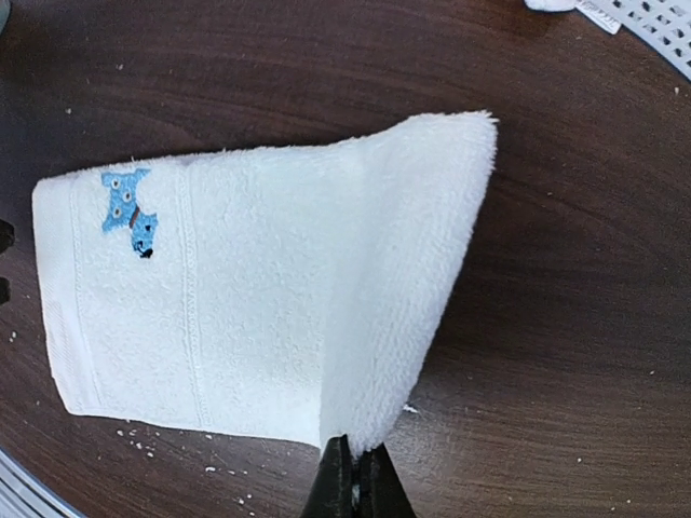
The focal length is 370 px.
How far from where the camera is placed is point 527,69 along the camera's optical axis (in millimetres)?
149

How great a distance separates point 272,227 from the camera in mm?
149

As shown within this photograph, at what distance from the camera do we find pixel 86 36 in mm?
175

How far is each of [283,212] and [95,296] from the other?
0.363 feet

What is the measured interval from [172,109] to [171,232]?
0.069m

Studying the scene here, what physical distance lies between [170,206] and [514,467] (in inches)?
8.19

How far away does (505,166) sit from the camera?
0.151m

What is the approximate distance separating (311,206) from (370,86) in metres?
0.064

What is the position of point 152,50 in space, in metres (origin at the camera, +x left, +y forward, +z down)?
(0.116, 0.169, -0.121)

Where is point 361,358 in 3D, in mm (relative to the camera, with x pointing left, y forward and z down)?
(-3, 89, 25)

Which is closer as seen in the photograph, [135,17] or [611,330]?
[611,330]

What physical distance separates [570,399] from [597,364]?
2.2 centimetres

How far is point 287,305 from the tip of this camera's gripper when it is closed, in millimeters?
73

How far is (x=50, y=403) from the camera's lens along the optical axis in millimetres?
177

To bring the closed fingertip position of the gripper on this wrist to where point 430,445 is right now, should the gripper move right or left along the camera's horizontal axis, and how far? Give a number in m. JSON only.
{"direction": "right", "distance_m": 0.036}

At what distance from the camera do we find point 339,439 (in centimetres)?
8.6

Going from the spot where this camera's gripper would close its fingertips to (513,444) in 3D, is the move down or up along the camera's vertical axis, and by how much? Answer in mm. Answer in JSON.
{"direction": "down", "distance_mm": 37}

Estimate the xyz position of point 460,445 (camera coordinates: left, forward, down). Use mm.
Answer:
(-52, 153, 89)

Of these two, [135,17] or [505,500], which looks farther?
[135,17]

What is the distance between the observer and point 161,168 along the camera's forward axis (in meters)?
0.150

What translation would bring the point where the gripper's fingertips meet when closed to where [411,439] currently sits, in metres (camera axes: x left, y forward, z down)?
(-0.027, 0.063, 0.031)

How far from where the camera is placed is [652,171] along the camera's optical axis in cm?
14.3

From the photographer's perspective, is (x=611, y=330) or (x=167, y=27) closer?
(x=611, y=330)

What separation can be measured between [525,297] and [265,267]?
114mm

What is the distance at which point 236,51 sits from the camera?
163 mm
